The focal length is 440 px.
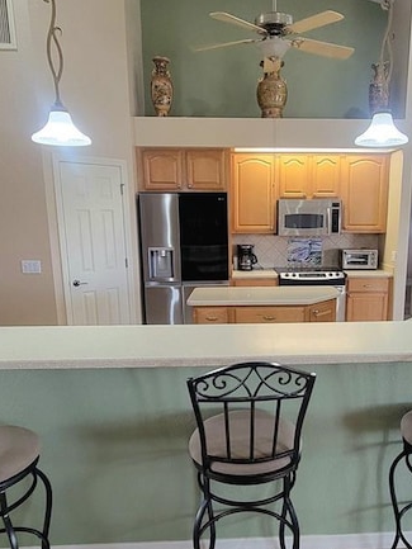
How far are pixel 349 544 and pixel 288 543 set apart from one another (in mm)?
277

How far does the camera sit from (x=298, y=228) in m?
4.96

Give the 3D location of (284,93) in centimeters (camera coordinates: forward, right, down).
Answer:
(459, 84, -184)

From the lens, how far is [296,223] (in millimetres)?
4956

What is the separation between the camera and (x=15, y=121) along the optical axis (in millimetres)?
4017

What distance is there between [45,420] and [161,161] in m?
3.24

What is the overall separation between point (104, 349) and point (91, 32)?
3.43m

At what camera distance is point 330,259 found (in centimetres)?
527

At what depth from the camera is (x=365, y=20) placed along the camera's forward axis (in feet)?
15.9

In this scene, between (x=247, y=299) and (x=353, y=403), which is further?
(x=247, y=299)

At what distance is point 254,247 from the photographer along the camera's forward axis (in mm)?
5279

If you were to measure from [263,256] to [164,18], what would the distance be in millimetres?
2788

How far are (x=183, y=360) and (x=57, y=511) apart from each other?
954 mm

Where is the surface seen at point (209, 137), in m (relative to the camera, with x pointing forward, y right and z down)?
(4.50, 0.07, -1.34)

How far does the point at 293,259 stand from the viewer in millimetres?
5253

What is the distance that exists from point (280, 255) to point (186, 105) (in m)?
1.98

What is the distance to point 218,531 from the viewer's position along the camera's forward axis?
1.91 meters

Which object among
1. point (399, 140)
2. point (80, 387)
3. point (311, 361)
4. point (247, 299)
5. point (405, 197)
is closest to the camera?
point (311, 361)

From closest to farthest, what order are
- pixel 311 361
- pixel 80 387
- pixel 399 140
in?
1. pixel 311 361
2. pixel 80 387
3. pixel 399 140

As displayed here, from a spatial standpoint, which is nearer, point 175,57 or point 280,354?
point 280,354

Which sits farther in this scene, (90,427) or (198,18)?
(198,18)

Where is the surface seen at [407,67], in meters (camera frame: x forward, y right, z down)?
(4.24, 2.00, -2.01)

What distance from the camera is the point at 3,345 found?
5.97 ft
